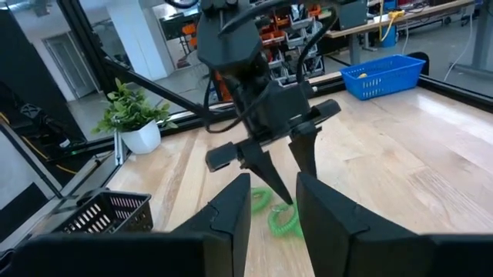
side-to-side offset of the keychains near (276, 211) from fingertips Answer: 2.7 centimeters to the right
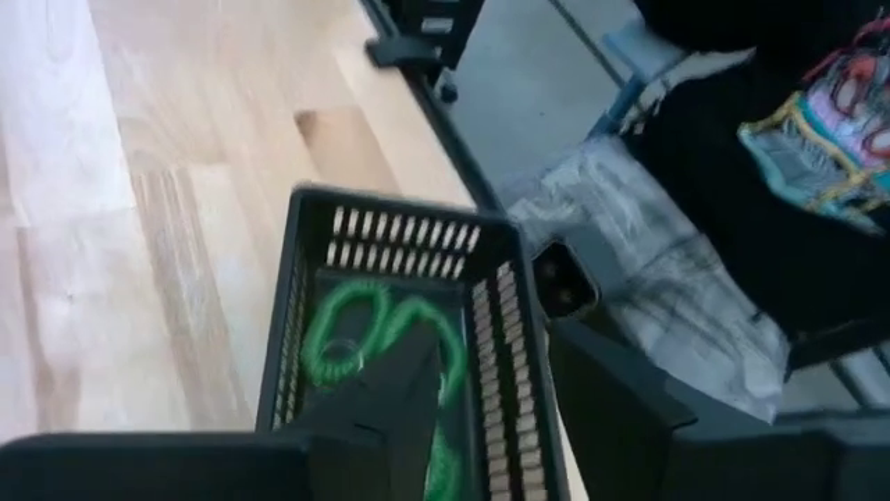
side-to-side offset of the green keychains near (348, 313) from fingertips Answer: 6.1 centimeters to the left
